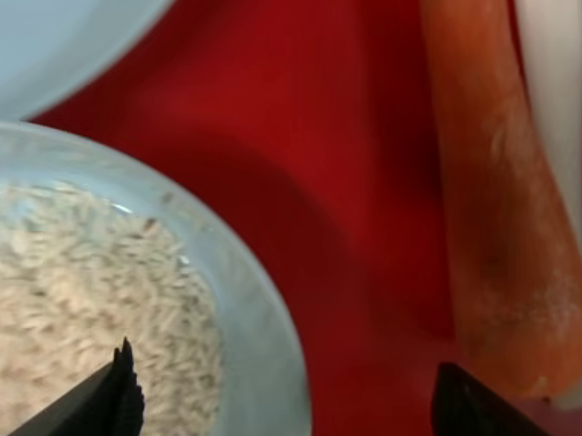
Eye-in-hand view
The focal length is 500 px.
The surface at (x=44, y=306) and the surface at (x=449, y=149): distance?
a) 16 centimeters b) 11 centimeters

b) 11 centimeters

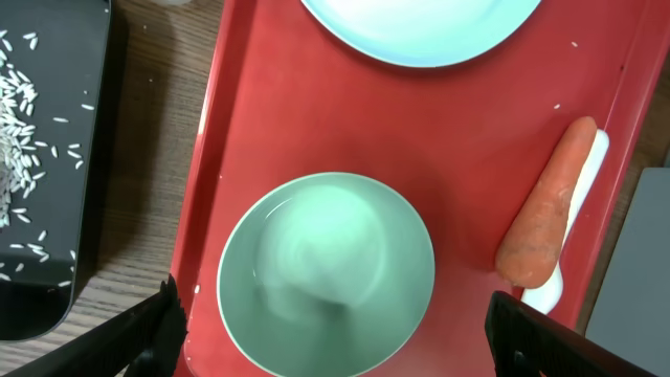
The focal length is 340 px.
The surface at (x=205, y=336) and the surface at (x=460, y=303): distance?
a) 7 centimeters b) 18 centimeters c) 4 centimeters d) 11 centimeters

b) 18 centimeters

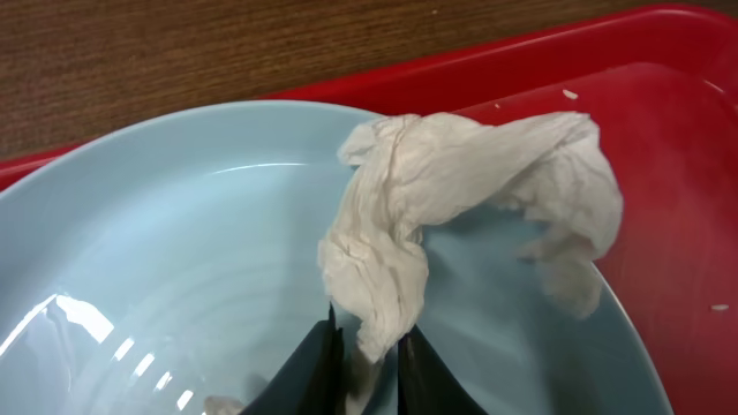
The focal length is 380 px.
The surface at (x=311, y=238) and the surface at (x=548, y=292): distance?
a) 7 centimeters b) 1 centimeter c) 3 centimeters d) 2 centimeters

a) 7 centimeters

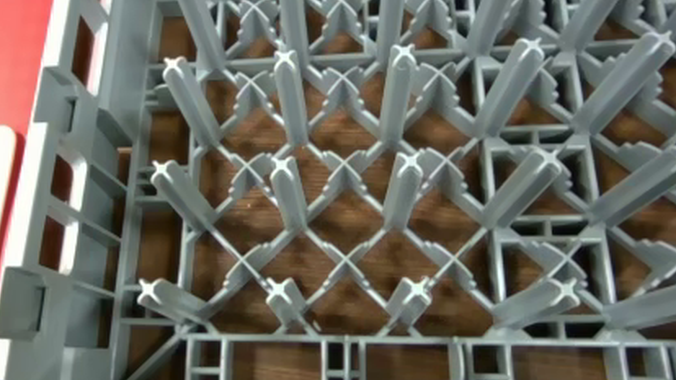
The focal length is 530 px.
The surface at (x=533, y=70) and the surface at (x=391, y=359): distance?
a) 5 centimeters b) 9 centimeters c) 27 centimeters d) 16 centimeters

d) 16 centimeters

